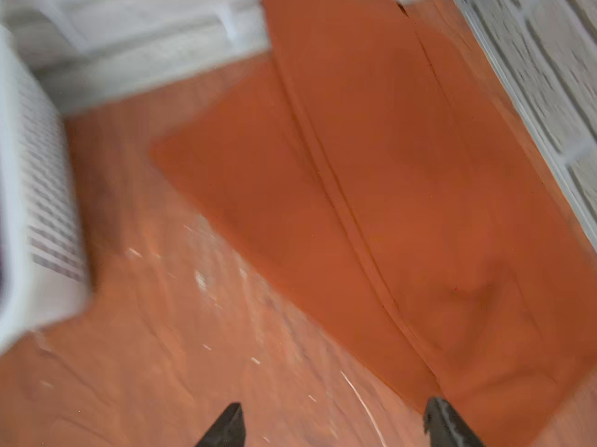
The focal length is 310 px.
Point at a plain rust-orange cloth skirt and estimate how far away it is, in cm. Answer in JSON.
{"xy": [356, 170], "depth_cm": 30.7}
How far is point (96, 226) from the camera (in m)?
0.28
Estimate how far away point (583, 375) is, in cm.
27.7
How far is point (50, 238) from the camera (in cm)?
21.2
